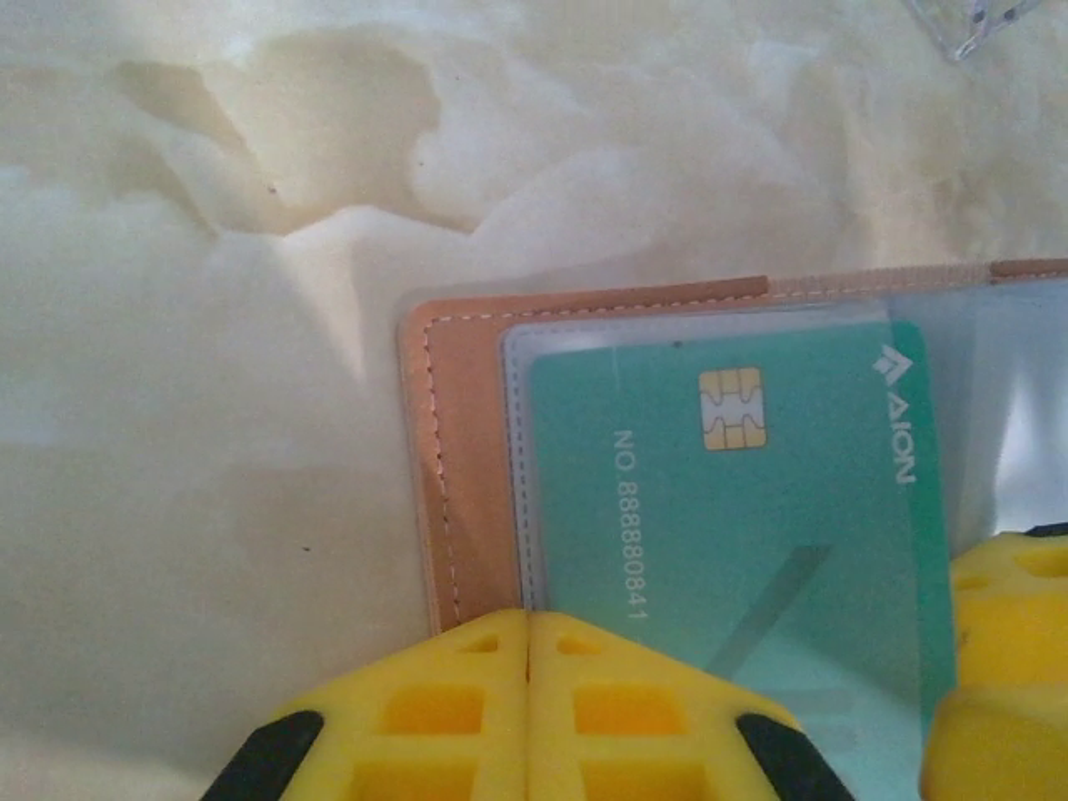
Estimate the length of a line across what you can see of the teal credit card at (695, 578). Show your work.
Physical size ≈ 5.1 cm
Edges: (548, 592), (948, 555)
Size in pixels = √((948 − 548)² + (592 − 555)²) = 402 px
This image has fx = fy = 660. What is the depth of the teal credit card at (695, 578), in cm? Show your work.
Distance = focal length × physical size ÷ size in pixels = 660 × 5.1 ÷ 402 = 8.4 cm
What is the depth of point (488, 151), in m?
0.10
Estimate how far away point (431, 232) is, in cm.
9.3
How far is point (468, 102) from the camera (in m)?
0.10
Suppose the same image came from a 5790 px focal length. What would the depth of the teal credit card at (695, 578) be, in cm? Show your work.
Distance = focal length × physical size ÷ size in pixels = 5790 × 5.1 ÷ 402 = 73.5 cm
